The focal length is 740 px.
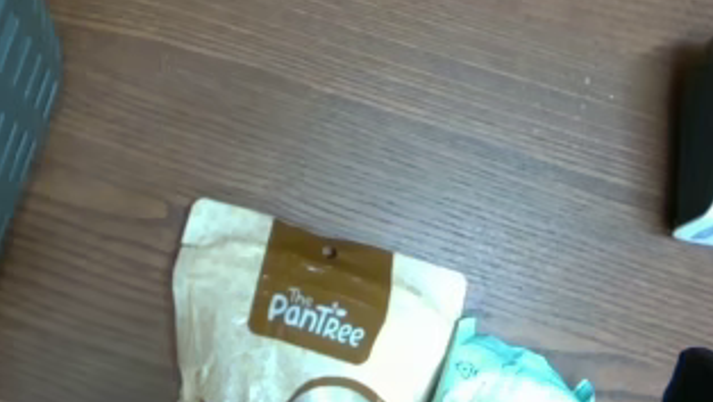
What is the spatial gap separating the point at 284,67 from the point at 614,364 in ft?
0.809

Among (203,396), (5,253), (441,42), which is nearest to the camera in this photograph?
(203,396)

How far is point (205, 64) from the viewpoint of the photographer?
41.5 cm

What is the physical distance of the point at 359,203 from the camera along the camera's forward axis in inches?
16.45

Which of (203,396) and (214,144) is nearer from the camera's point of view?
(203,396)

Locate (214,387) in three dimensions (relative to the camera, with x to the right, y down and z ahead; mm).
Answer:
(-69, 89, 364)

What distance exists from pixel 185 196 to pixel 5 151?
0.346 ft

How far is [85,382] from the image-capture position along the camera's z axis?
0.389 m

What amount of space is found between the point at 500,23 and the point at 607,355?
197 mm

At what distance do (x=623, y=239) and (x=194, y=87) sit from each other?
0.851ft

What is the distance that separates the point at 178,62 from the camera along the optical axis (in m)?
0.413

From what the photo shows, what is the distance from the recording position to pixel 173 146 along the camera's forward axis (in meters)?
0.408

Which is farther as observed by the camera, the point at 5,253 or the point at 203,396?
the point at 5,253

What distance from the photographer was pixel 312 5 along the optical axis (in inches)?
16.81

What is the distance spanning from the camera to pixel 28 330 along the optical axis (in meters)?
0.388

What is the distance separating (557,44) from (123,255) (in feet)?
0.916

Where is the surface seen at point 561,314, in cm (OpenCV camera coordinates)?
(11.3, 6.1, 42.6)

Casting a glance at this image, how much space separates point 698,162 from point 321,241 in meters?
0.208

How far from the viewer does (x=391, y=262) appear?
410 mm

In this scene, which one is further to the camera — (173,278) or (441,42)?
(441,42)

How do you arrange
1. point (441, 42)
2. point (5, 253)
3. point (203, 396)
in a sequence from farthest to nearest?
point (441, 42), point (5, 253), point (203, 396)

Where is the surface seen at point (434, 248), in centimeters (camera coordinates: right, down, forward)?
(4.3, 2.5, 42.0)

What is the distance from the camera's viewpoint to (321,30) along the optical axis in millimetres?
426
